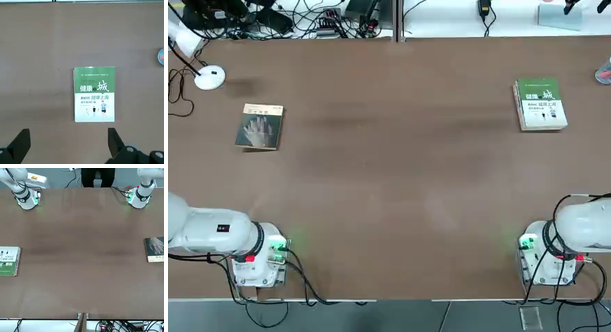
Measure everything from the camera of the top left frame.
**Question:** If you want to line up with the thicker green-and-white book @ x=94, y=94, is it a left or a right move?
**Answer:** right

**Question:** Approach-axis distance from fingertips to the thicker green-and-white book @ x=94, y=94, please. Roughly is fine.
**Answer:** 42 cm

